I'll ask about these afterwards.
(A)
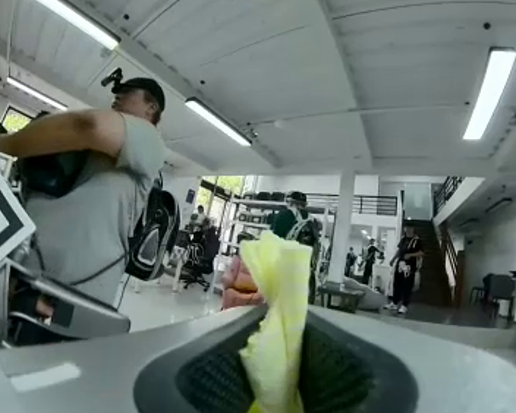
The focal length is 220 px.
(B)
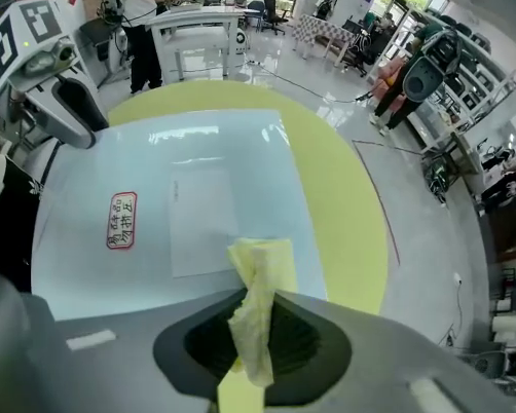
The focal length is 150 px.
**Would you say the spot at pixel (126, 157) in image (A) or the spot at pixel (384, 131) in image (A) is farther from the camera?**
spot at pixel (384, 131) in image (A)

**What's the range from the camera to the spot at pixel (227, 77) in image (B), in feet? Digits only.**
4.9

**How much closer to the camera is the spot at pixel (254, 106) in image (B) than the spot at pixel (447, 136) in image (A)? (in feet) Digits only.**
6.5

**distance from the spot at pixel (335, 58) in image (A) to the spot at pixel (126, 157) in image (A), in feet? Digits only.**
5.9

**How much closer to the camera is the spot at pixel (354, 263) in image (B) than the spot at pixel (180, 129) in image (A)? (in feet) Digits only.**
12.0

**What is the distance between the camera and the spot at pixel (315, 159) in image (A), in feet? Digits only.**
13.0

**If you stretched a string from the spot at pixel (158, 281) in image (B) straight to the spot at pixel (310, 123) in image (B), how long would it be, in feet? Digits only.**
1.1

